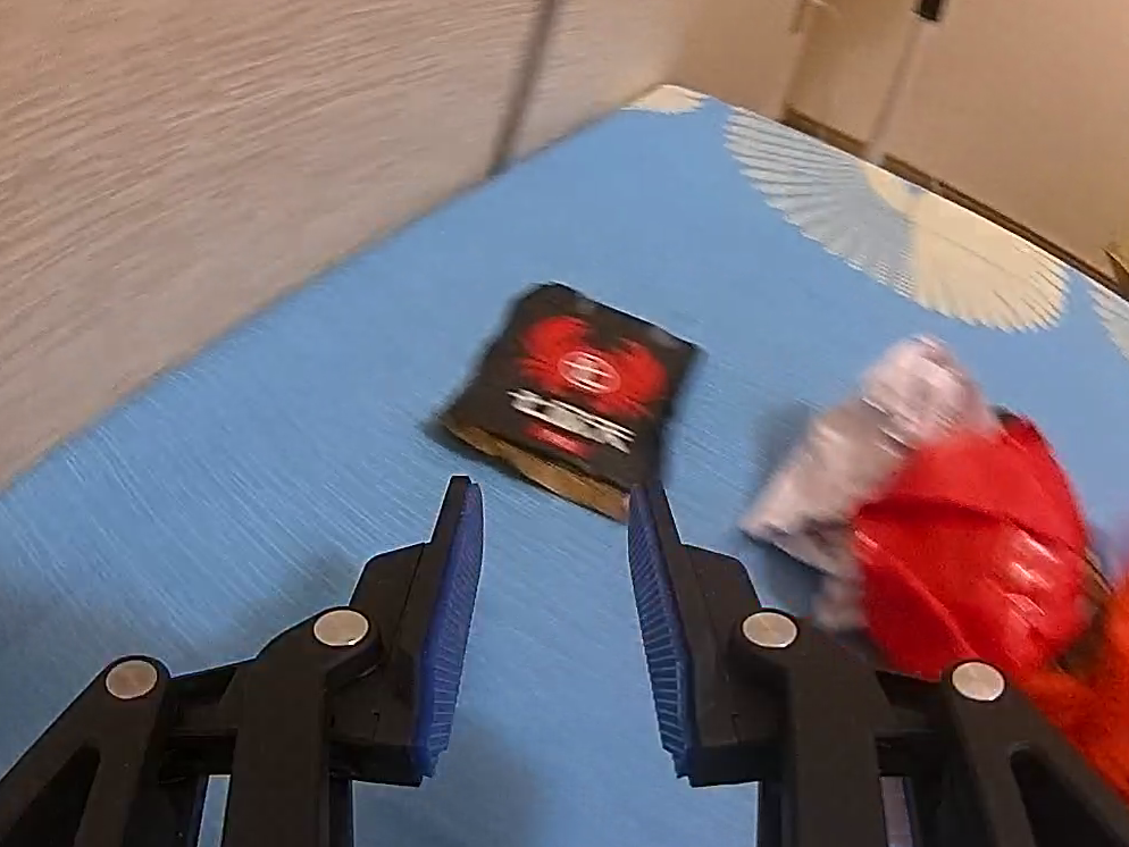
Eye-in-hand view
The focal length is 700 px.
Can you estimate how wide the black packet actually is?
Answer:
around 6.4 cm
